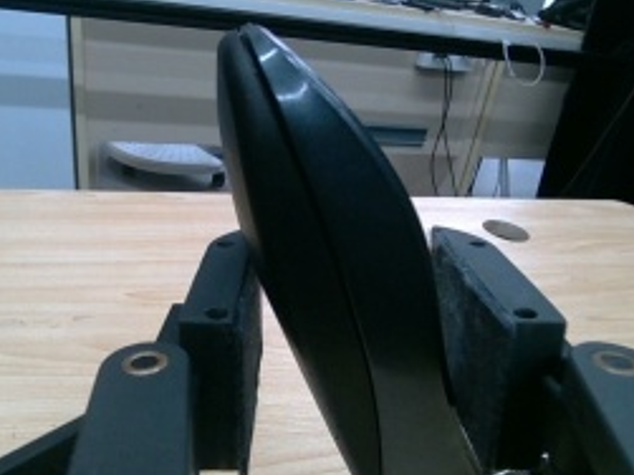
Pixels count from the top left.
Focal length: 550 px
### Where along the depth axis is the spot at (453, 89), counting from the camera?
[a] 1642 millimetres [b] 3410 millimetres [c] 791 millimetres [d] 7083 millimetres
[a] 1642 millimetres

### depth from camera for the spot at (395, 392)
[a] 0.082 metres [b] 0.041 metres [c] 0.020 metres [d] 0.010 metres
[a] 0.082 metres

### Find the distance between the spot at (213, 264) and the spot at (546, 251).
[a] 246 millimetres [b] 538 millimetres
[b] 538 millimetres

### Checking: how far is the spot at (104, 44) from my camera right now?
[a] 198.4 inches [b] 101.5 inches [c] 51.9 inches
[c] 51.9 inches

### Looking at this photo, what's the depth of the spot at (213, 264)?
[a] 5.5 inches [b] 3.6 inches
[b] 3.6 inches

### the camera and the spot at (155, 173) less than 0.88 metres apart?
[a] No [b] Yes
[a] No

